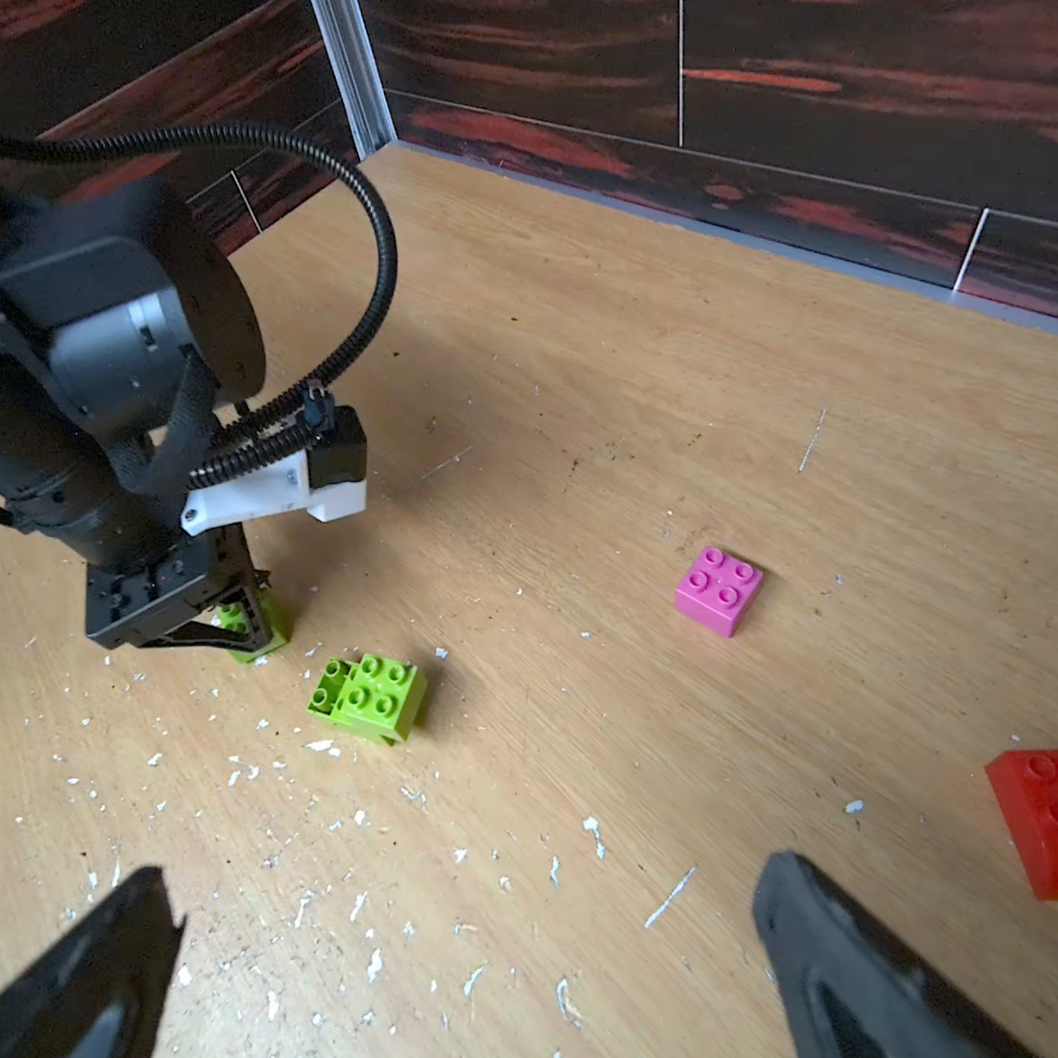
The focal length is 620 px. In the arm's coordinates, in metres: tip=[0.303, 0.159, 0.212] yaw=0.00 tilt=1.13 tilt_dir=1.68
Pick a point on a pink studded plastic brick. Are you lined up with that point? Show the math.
Pink studded plastic brick: at (715, 592)
Spot straight below the gripper: (563, 995)
Error right in the picture ≈ 0.093 m
Error up in the picture ≈ 0.156 m
Picture right, in the arm's axes = (cos(yaw), sin(yaw)) = (cos(0.00), sin(0.00)) = (1.000, 0.000)
Picture up, in the arm's axes = (-sin(yaw), cos(yaw)) = (0.000, 1.000)
Move = error right × picture right + error up × picture up = 0.093 × (1.000, 0.000) + 0.156 × (0.000, 1.000) = (0.093, 0.156) m
Goal = tip + move = (0.303, 0.159) + (0.093, 0.156) = (0.396, 0.315) m
Length of the move = √(0.093² + 0.156²) = 0.182 m
Lined up (within 0.02 m)? 0.182 ≥ 0.02, so no
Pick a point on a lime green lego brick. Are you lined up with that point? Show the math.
Lime green lego brick: at (386, 688)
Spot straight below the gripper: (563, 995)
Error right in the picture ≈ -0.074 m
Error up in the picture ≈ 0.118 m
Picture right, in the arm's axes = (cos(yaw), sin(yaw)) = (cos(0.00), sin(0.00)) = (1.000, 0.000)
Picture up, in the arm's axes = (-sin(yaw), cos(yaw)) = (0.000, 1.000)
Move = error right × picture right + error up × picture up = -0.074 × (1.000, 0.000) + 0.118 × (0.000, 1.000) = (-0.074, 0.118) m
Goal = tip + move = (0.303, 0.159) + (-0.074, 0.118) = (0.229, 0.277) m
Length of the move = √((-0.074)² + 0.118²) = 0.139 m
Lined up (within 0.02 m)? 0.139 ≥ 0.02, so no
